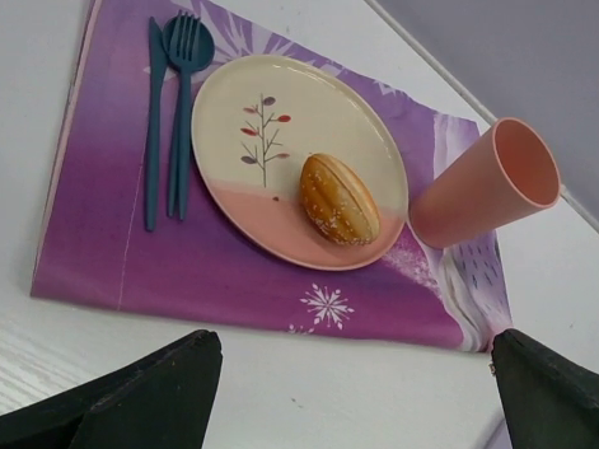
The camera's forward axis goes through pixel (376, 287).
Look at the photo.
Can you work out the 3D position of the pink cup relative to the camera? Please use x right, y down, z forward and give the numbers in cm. (10.2, -8.6, 39.5)
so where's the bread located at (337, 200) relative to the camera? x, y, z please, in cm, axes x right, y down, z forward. (-3.0, -6.7, 38.6)
